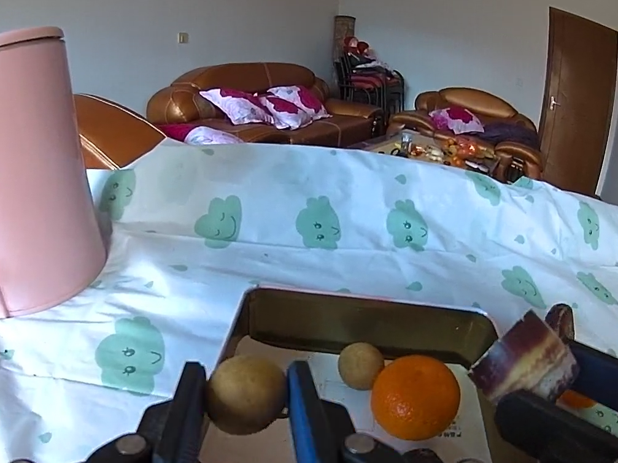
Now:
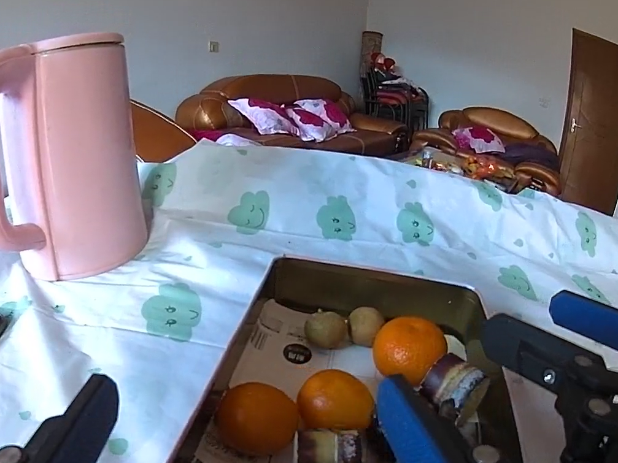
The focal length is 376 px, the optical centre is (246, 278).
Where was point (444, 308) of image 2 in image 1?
[450, 335]
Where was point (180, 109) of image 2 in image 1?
[151, 103]
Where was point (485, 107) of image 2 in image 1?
[462, 87]
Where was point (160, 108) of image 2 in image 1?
[128, 104]
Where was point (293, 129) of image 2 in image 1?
[267, 117]
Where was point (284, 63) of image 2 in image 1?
[255, 51]
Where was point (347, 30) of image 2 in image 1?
[318, 15]
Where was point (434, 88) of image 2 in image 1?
[409, 70]
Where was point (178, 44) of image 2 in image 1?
[147, 37]
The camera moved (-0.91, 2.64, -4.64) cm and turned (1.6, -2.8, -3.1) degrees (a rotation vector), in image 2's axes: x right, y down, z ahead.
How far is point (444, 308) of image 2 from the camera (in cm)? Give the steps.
In image 1: (450, 335)
Lens distortion: too large to triangulate
Depth ~ 24.3 cm
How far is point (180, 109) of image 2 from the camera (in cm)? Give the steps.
In image 1: (151, 103)
Lens distortion: too large to triangulate
Depth ~ 249.2 cm
